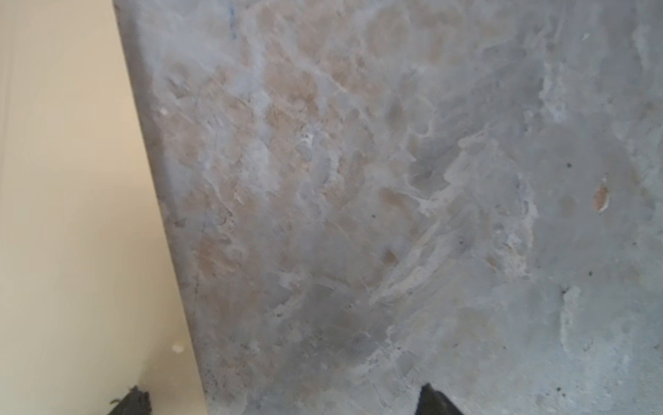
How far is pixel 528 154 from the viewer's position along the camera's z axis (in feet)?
0.431

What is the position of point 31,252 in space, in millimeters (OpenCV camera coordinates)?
(-74, 10, 78)

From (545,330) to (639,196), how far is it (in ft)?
0.198

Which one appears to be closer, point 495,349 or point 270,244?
point 270,244

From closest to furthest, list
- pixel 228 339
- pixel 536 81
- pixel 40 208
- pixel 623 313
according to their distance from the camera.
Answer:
1. pixel 40 208
2. pixel 228 339
3. pixel 536 81
4. pixel 623 313

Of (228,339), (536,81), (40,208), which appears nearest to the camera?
(40,208)

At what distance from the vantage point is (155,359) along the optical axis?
0.303ft

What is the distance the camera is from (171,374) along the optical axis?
94mm

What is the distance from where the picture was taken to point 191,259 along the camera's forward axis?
0.305 ft

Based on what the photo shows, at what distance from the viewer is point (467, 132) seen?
0.121 meters

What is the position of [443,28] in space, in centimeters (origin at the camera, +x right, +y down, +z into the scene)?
(3.2, -5.0, 11.3)

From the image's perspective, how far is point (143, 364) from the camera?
91mm

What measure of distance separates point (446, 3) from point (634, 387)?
16.6 cm

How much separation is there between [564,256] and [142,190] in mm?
146

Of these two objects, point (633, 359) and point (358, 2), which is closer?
point (358, 2)

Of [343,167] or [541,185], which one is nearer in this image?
[343,167]

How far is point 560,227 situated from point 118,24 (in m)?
0.154

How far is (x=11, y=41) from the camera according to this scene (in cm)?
7.1

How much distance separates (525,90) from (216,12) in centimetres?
10.1

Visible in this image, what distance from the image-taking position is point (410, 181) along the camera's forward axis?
0.379ft

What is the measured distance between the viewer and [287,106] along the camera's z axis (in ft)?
0.321

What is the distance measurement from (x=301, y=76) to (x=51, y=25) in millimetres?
61

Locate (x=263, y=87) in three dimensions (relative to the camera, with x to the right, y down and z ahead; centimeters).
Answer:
(-1.9, -3.0, 9.5)
